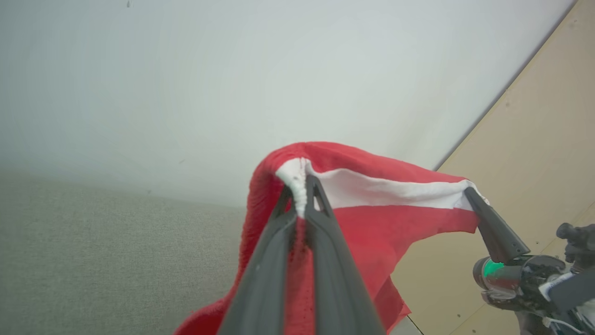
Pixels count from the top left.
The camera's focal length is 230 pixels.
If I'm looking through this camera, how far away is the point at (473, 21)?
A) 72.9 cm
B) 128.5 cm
A
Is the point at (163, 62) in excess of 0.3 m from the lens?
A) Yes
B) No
A
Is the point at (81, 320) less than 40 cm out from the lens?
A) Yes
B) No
A
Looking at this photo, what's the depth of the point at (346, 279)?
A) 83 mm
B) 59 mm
B
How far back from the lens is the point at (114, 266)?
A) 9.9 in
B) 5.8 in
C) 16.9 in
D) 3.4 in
A
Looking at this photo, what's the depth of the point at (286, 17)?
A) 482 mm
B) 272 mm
A
